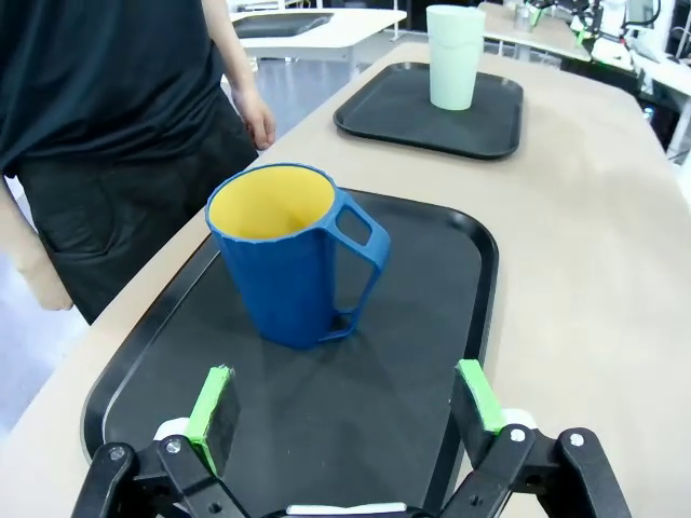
How far does the surface at (495, 282) lie from the point of view of this shot?
A. 0.302 m
B. 0.164 m
C. 0.556 m
A. 0.302 m

What depth does the camera see the surface at (162, 363) at?
A. 0.172 m
B. 0.274 m
B. 0.274 m

In terms of distance from the camera, does the surface at (77, 138) exceed the surface at (471, 162)?
A. Yes
B. No
B. No

Compared with the surface at (633, 62), is the surface at (512, 176) closer to the camera?
A. No
B. Yes
B. Yes

